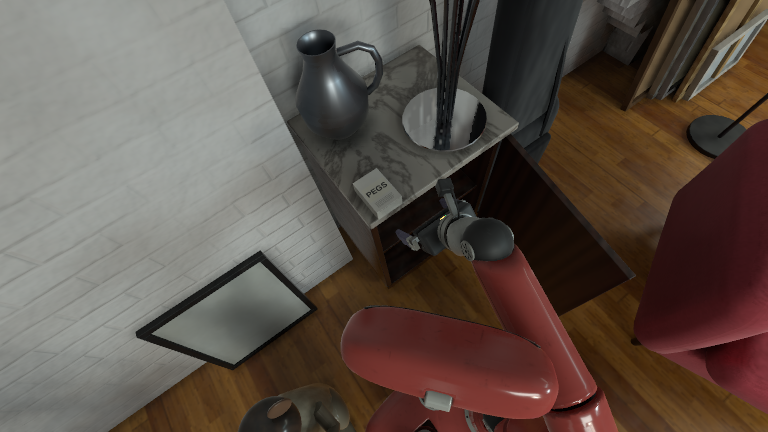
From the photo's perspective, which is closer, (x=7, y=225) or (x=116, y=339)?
(x=7, y=225)

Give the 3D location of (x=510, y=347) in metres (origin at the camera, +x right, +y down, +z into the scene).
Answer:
(0.149, 0.155, 0.406)

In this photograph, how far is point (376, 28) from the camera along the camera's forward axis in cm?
92.8

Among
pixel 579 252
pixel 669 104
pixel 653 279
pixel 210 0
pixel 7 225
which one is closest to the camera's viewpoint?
pixel 210 0

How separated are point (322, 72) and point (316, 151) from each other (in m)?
0.222

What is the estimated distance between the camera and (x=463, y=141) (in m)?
0.856

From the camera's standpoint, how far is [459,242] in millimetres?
540

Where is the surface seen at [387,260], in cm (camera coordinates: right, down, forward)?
(1.4, 18.4, 141.9)

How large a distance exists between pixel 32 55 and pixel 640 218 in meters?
1.899

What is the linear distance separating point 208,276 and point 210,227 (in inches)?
8.43

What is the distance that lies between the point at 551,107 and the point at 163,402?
1775 millimetres

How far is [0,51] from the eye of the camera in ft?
1.360

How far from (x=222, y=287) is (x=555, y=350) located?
92.0cm

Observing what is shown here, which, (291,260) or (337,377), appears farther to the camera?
(337,377)

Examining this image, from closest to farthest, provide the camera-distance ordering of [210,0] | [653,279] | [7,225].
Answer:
[210,0]
[7,225]
[653,279]

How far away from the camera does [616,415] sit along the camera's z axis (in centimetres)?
118.5

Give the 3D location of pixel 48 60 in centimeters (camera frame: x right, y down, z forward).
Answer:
(-43.5, -20.2, 44.6)

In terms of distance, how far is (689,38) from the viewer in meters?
1.519

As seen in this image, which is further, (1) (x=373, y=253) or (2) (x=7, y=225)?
(1) (x=373, y=253)

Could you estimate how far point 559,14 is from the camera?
775mm

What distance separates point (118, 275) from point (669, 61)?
2273mm

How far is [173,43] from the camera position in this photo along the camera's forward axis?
0.517m

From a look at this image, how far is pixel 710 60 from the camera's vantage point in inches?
62.03
